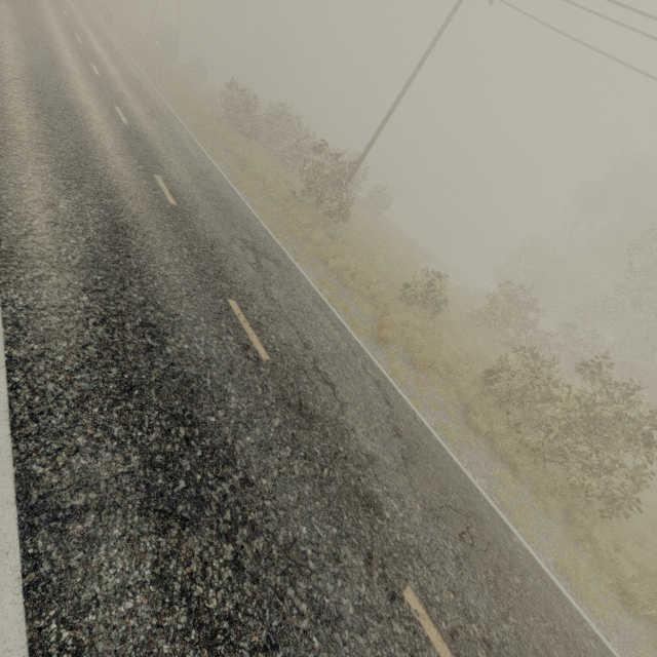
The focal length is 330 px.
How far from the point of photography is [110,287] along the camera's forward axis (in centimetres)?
554

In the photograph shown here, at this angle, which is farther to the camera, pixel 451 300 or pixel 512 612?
pixel 451 300

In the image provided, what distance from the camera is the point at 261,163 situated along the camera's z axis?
19.0 metres

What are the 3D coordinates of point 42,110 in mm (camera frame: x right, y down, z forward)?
(-8050, -6143, 9250)

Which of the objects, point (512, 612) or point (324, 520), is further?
point (512, 612)

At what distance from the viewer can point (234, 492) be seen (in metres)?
4.06

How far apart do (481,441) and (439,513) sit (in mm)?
4133

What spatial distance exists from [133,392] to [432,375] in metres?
8.43

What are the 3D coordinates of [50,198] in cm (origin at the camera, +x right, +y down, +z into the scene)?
(-550, -257, 651)

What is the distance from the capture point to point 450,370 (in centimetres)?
1241

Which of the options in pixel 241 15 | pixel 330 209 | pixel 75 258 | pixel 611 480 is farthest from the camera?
pixel 241 15

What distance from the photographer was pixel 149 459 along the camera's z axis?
3844mm

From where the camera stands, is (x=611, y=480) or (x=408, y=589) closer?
(x=408, y=589)

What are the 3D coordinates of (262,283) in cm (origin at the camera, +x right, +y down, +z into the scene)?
(-171, -115, 849)

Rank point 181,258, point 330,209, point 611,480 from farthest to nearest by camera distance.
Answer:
point 330,209, point 611,480, point 181,258

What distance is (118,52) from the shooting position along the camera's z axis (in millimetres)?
22078

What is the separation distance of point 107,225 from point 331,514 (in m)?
6.97

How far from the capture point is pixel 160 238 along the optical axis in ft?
24.5

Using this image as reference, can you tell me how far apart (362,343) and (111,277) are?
20.7 ft

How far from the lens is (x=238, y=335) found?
6.37 meters

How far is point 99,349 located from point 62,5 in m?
34.1

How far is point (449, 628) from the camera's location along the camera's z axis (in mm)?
4215

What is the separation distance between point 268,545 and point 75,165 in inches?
368
